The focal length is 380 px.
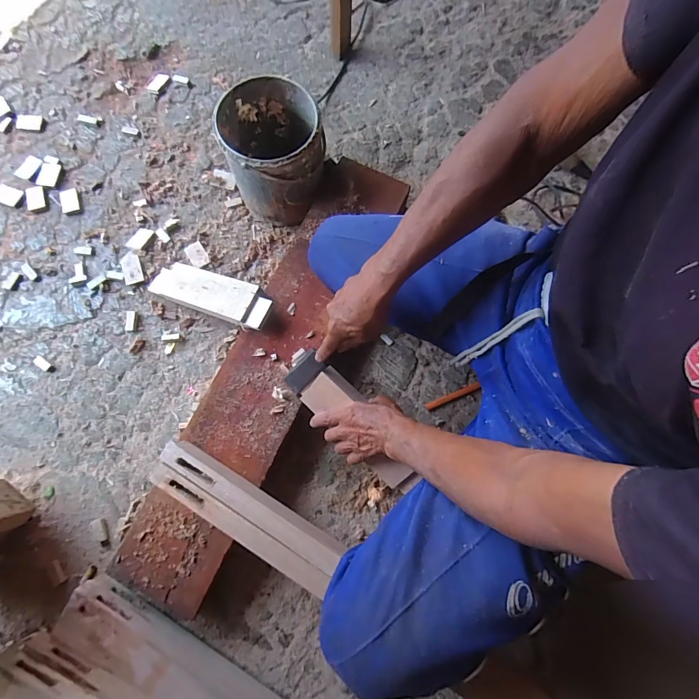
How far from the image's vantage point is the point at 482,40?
94.0 cm

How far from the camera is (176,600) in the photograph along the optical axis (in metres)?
0.56

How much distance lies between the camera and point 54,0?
91.1 centimetres

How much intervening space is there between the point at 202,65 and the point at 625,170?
1.00 meters

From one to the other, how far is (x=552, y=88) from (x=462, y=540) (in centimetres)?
40.9

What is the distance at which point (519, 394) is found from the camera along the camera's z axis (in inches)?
16.64

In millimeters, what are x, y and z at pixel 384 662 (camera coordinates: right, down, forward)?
(33, 300, 365)

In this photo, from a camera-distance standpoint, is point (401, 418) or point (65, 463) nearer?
point (401, 418)

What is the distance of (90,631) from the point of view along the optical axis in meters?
0.54

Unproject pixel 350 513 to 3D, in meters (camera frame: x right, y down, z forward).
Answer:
(0.001, 0.285, 0.663)

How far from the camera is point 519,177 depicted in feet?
1.14

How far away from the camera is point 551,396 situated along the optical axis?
38.9 centimetres

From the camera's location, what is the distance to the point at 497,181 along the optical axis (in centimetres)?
34.6

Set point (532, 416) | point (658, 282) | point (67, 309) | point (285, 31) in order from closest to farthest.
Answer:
point (658, 282)
point (532, 416)
point (67, 309)
point (285, 31)

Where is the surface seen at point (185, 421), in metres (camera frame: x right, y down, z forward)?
(-0.296, 0.129, 0.687)

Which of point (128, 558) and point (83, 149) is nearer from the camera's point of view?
point (128, 558)

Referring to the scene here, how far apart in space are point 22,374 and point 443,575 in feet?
2.58

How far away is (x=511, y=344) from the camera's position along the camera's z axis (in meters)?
0.43

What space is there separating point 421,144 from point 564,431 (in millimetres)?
714

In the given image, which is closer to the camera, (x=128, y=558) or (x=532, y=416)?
(x=532, y=416)

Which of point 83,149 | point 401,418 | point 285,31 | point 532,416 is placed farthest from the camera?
point 285,31

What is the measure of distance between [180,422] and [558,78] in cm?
69.7

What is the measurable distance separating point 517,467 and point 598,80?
0.30 metres
